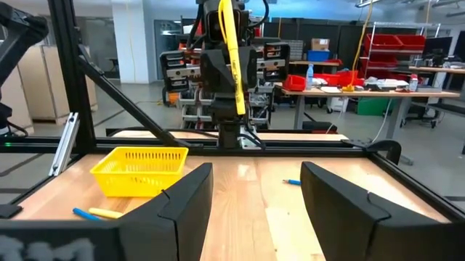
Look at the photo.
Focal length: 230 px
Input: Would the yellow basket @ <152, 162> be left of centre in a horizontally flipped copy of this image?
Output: No
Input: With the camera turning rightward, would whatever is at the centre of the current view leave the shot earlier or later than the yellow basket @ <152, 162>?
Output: Later
